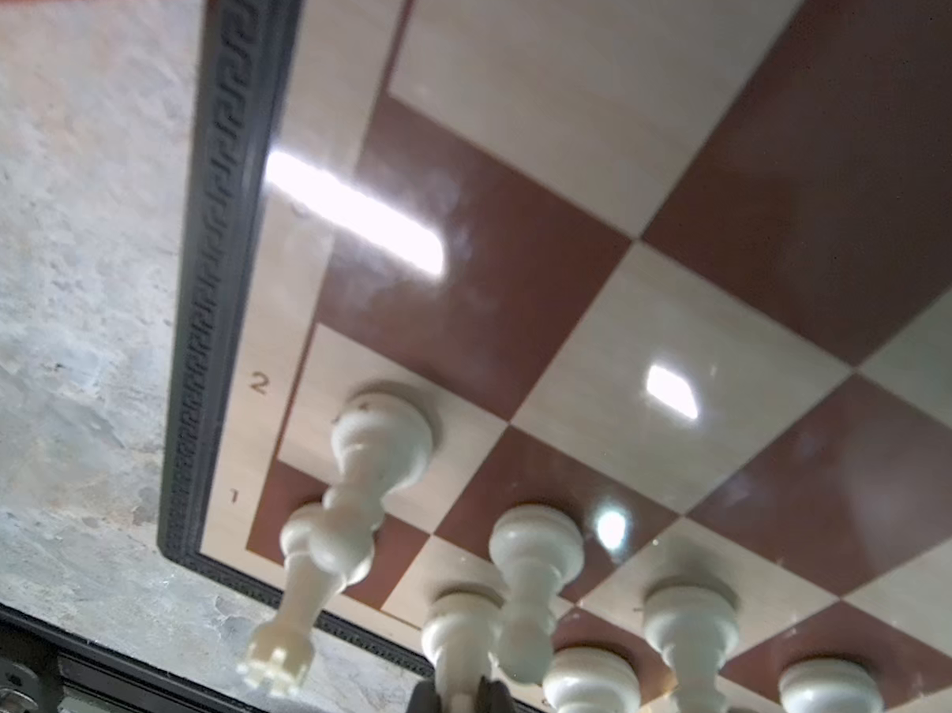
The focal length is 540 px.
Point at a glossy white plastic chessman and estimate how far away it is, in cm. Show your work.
Position in the image: (380, 430)
Edge pixels: (260, 685), (402, 400)
Size in the image = √((402 - 260)² + (685 - 400)²) = 318 px
Real size ≈ 4.8 cm
Depth = focal length × real size / size in the image = 540 × 4.8 / 318 = 8.2 cm
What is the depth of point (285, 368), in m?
0.083
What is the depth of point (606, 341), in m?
0.069
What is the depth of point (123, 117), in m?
0.080
